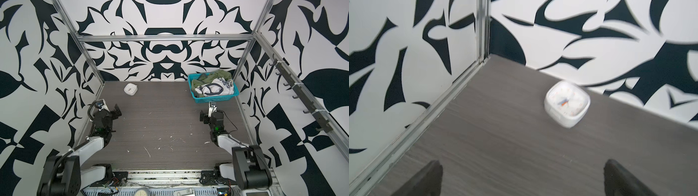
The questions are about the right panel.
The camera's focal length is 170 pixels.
Measured at the fingertips, my distance to the small white square clock at pixel (566, 103) is 12.6 in.
